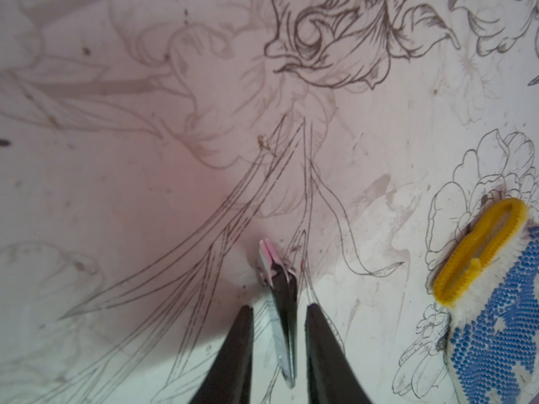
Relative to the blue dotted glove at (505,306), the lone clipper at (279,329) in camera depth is closer.
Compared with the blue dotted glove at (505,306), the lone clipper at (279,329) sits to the left in the photo.
